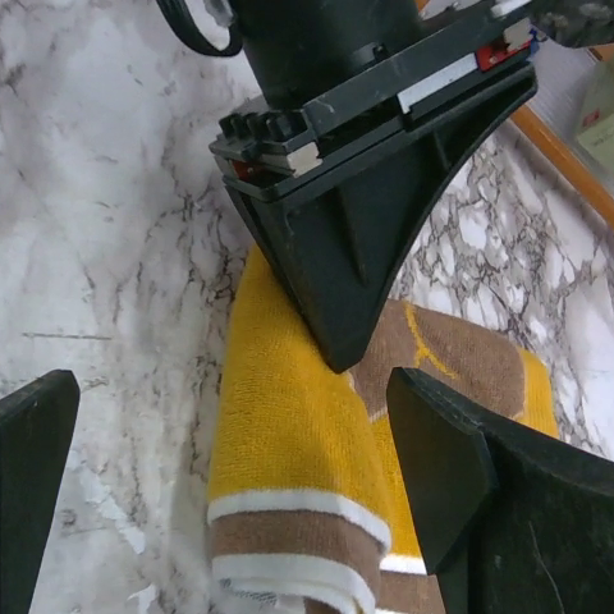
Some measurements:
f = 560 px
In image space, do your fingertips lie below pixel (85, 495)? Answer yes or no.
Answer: No
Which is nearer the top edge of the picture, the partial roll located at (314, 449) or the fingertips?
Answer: The fingertips
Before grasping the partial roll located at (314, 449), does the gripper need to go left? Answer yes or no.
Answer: No
